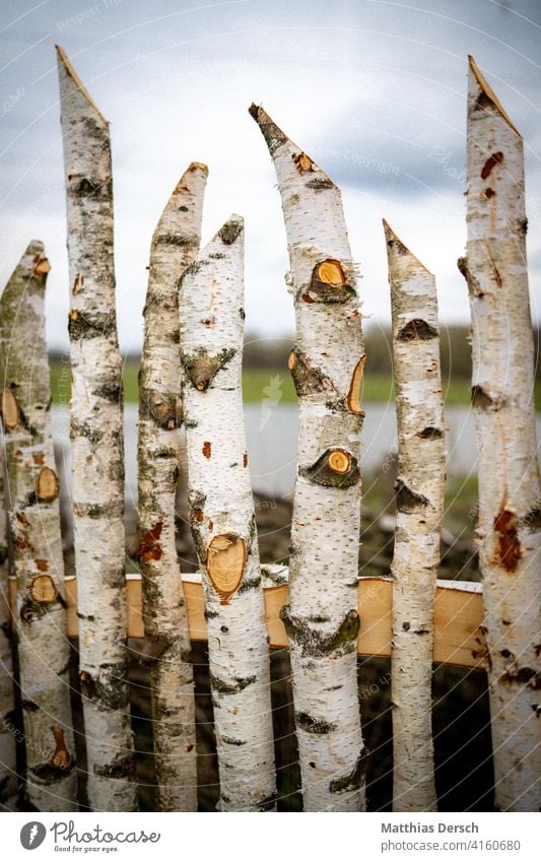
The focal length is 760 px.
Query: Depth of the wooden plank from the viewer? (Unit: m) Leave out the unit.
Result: 0.939
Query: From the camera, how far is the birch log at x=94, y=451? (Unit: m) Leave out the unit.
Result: 0.967
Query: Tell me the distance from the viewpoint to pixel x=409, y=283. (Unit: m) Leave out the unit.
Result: 0.890
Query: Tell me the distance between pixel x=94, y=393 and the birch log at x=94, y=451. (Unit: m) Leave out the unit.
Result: 0.074
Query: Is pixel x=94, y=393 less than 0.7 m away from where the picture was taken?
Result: no
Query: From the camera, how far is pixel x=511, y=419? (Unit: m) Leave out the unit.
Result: 0.869
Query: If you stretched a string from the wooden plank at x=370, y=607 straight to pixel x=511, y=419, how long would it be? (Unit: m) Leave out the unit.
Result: 0.286
